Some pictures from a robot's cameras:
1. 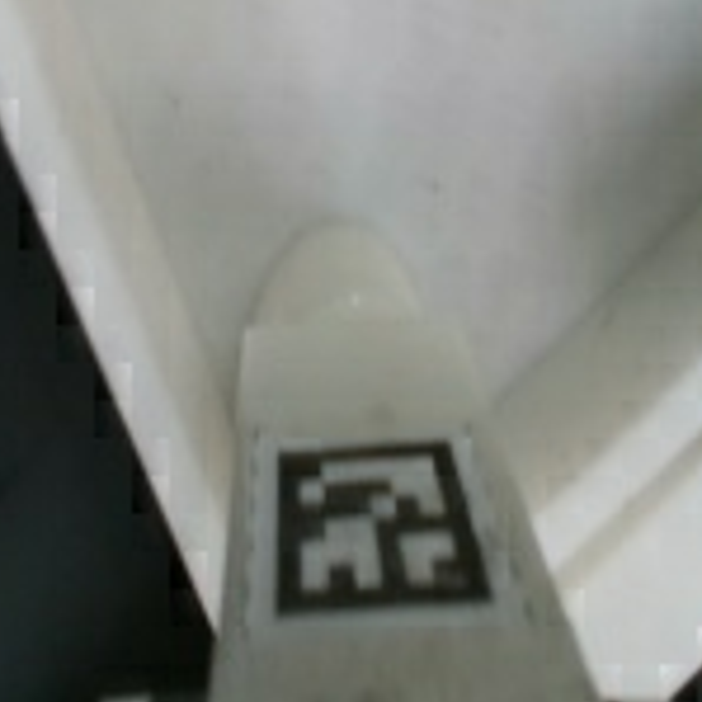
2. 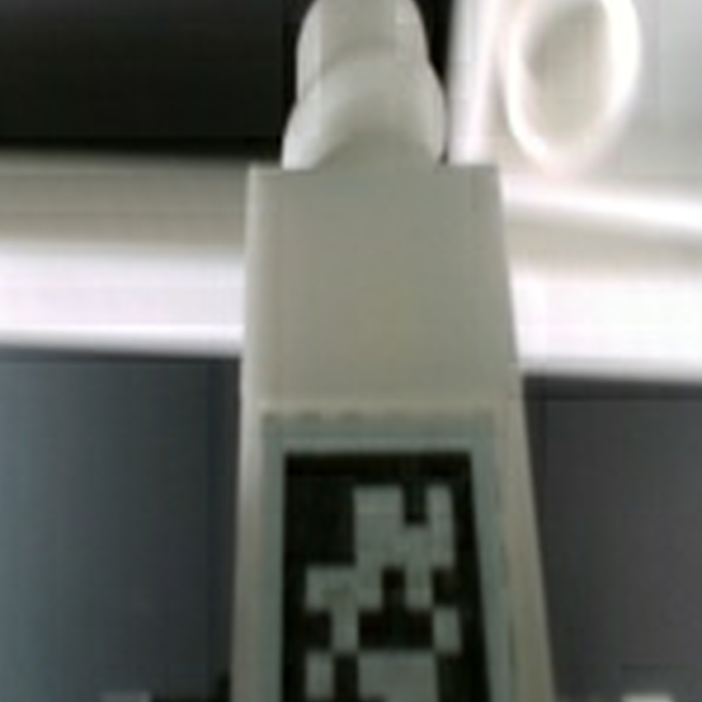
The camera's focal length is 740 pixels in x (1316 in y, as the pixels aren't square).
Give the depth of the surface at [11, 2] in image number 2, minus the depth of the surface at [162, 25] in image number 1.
10.1 centimeters

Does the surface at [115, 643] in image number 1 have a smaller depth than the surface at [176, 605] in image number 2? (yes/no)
yes

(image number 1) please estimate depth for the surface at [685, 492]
12.0 centimeters

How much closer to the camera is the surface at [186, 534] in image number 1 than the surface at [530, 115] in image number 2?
9.9 centimeters

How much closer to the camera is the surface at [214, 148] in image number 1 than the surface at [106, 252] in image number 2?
9.2 centimeters

